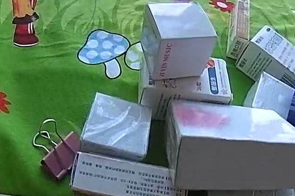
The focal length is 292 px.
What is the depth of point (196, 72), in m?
0.215
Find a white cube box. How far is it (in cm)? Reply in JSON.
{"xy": [179, 38], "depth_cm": 18.3}
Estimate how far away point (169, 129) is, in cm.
19.9
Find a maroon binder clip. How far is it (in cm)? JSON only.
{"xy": [59, 151], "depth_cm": 19.7}
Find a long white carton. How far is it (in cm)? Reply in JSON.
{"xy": [237, 148], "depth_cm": 16.5}
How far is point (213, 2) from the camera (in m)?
0.353
